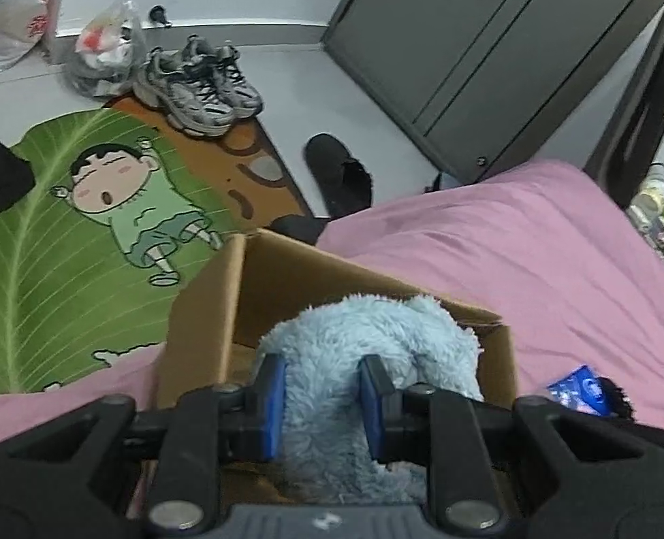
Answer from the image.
Q1. Depth of the open cardboard box at pixel (x=209, y=324) from the viewer?
(1) 18 centimetres (2) 37 centimetres
A1. 1

Q2. Kindly provide the distance between the green cartoon rug at pixel (x=45, y=256) and the fluffy light-blue plush toy at pixel (x=366, y=337).
(1) 74 centimetres (2) 40 centimetres
A2. 1

Q3. How far does the camera sit from the point at (x=558, y=98)?
(1) 250 centimetres (2) 117 centimetres (3) 54 centimetres (4) 25 centimetres
A3. 2

Q4. Estimate the real-world distance between the open cardboard box at pixel (x=209, y=324) and the point at (x=662, y=337).
(1) 31 centimetres (2) 17 centimetres (3) 58 centimetres
A4. 3

Q5. Which sits in front relative to the camera, the point at (x=404, y=218) or the fluffy light-blue plush toy at pixel (x=366, y=337)?
(1) the fluffy light-blue plush toy at pixel (x=366, y=337) (2) the point at (x=404, y=218)
A5. 1

Q6. Work out how far the green cartoon rug at pixel (x=45, y=256) is from the camera's viewpoint.
(1) 216 centimetres (2) 73 centimetres (3) 42 centimetres (4) 126 centimetres
A6. 2

Q7. Estimate the distance between the camera and the point at (x=387, y=190).
(1) 204 centimetres (2) 128 centimetres (3) 326 centimetres
A7. 2

Q8. Next: the point at (x=596, y=35) or the point at (x=662, y=337), which is closer to the camera?
(1) the point at (x=662, y=337) (2) the point at (x=596, y=35)
A8. 1

